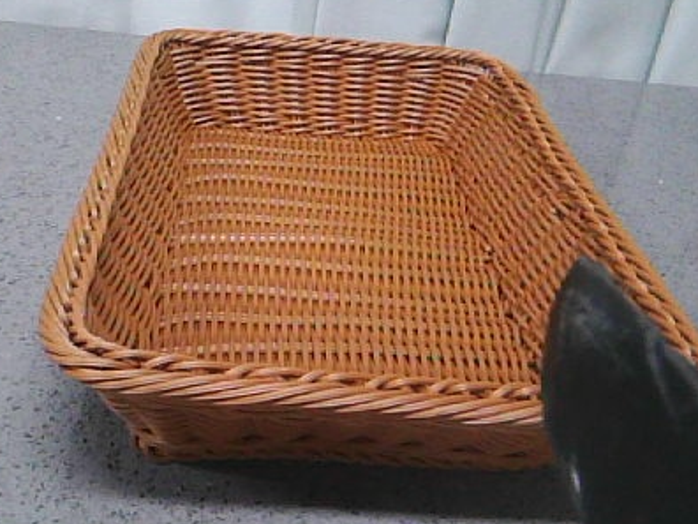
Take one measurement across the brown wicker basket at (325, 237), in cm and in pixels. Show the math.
Real span ≈ 24.4 cm
Edges: (66, 240), (646, 259)
Apparent span = √((646 − 66)² + (259 − 240)²) = 580 px
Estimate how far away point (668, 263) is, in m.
0.505
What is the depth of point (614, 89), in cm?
76.2
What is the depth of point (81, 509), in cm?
30.8
